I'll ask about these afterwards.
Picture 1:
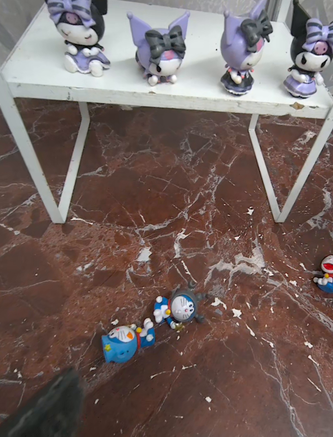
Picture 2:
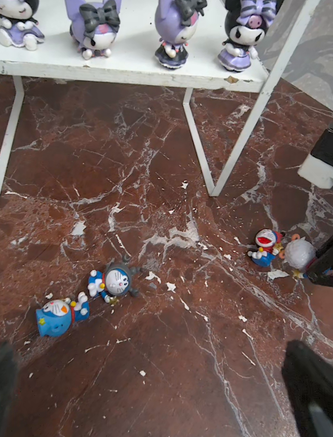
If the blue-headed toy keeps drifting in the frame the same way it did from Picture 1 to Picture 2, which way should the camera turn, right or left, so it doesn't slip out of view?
Left
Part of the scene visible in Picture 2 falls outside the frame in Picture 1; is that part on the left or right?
Right
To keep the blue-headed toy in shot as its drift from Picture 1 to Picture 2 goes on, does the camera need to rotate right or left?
Left
